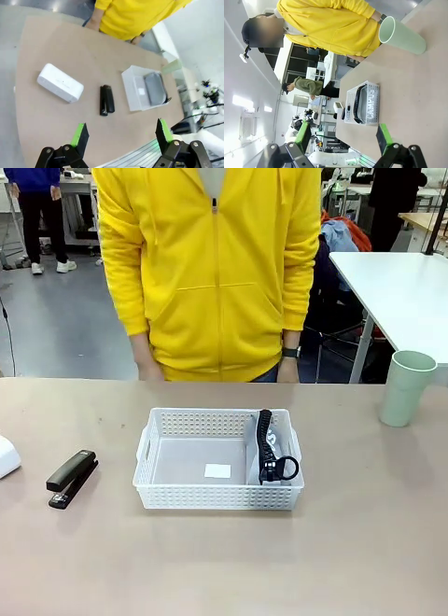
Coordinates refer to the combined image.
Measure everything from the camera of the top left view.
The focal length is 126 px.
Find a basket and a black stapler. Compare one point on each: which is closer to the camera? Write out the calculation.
Basket: at (126, 85), depth: about 60.0 cm
Black stapler: at (106, 99), depth: about 46.6 cm
Comparison: 46.6 < 60.0
Closer to the camera: black stapler
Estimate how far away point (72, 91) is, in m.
0.35
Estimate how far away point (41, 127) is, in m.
0.32
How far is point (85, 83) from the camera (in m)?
0.47
